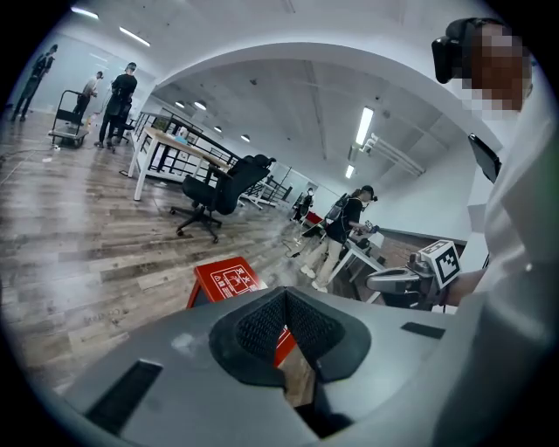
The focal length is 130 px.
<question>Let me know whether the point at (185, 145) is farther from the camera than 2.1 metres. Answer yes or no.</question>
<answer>no</answer>
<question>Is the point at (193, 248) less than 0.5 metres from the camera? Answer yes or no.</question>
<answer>no</answer>
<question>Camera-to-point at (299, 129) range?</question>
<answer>4.40 metres</answer>
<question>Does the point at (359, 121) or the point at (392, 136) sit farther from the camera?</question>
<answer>the point at (359, 121)</answer>
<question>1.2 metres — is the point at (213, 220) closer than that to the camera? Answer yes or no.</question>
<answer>no</answer>
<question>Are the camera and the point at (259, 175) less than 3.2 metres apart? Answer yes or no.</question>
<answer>yes</answer>
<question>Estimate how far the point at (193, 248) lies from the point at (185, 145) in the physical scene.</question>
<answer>1.15 metres</answer>
